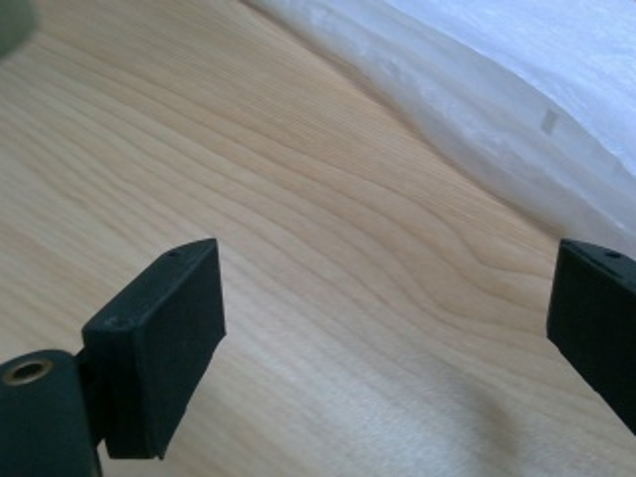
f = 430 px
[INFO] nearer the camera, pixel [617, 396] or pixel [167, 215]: pixel [617, 396]
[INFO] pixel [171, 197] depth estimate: 17.4 cm
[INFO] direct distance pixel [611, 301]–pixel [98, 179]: 18.3 cm
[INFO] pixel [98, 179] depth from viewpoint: 18.3 cm
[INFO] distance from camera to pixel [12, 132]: 20.7 cm
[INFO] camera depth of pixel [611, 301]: 7.5 cm
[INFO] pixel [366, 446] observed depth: 11.1 cm
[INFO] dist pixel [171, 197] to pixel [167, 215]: 1.0 cm
